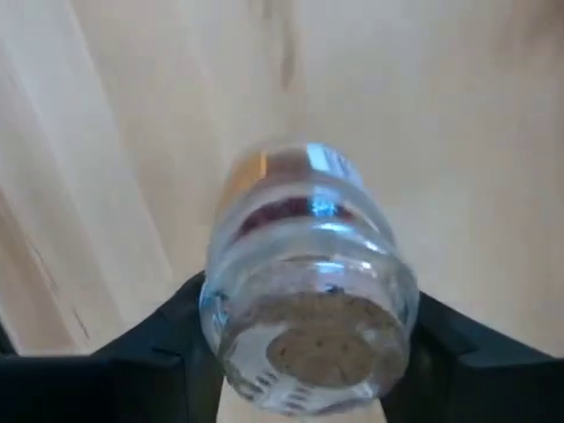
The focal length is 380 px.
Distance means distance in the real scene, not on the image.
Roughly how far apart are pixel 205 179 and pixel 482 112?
0.383ft

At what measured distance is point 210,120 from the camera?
0.167 m

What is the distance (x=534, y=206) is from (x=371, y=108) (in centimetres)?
7.4

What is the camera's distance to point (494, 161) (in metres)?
0.151

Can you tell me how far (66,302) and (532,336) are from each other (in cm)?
24.2

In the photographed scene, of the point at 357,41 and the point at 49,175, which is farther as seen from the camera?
the point at 49,175

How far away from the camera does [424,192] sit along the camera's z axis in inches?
6.28

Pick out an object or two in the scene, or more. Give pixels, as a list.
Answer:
- clear spice jar (310, 282)

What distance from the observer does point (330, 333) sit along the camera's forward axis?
63 mm

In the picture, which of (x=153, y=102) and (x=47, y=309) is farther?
(x=47, y=309)

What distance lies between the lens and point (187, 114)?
168 mm

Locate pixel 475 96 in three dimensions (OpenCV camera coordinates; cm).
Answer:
(7.1, -4.3, 14.5)

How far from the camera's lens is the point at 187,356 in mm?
59

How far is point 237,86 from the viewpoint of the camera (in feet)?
0.524

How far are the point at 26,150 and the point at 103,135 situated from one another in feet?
0.163

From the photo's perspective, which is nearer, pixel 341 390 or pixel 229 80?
pixel 341 390

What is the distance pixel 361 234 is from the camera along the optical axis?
2.77 inches

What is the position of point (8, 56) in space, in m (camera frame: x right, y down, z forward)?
(-0.133, -0.075, 0.175)
